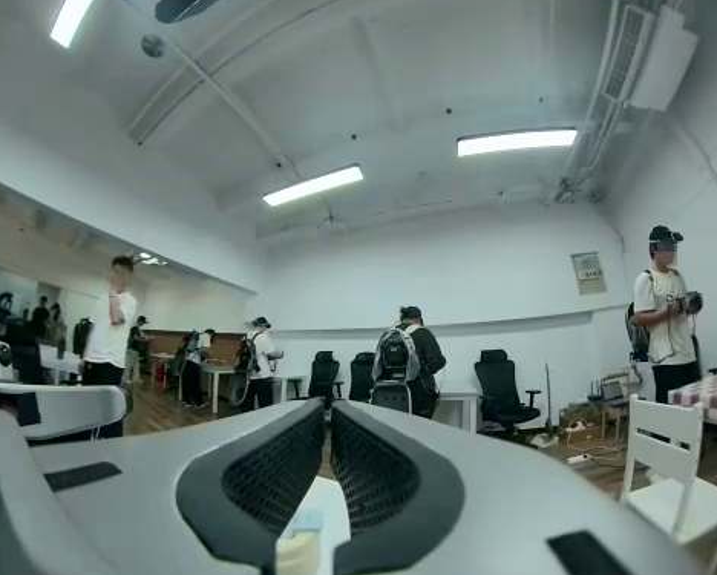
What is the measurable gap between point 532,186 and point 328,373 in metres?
3.71

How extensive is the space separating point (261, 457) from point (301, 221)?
3646 mm

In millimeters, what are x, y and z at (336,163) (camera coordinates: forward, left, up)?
(2592, 246, 1517)

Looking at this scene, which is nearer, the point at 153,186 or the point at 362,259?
the point at 153,186

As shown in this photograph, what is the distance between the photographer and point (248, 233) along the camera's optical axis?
3527mm

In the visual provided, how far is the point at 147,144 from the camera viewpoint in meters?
1.87

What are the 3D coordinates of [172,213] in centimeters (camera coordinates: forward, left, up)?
(226.3, 231.2, 93.2)

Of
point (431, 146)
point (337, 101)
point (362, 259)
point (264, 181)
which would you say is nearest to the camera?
point (337, 101)

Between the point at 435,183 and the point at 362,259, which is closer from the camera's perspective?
the point at 435,183

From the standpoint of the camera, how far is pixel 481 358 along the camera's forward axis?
256.3 cm

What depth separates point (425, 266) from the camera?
3101 mm

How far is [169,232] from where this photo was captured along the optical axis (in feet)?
7.31

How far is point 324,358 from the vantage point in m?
3.20

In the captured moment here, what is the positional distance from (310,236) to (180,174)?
2.22 metres

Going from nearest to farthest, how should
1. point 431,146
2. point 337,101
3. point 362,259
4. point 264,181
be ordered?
1. point 337,101
2. point 431,146
3. point 264,181
4. point 362,259

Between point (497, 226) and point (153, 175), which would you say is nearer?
point (153, 175)

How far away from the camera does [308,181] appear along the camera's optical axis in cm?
216.7

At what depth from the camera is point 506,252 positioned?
2.78 m

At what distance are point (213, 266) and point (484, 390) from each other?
3.77 m

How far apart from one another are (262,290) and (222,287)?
1.14m

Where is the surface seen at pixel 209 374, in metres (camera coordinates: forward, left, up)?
(3.840, 2.917, -1.763)

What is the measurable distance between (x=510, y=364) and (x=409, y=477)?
305.4 cm

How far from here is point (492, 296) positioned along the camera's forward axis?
272.9 centimetres
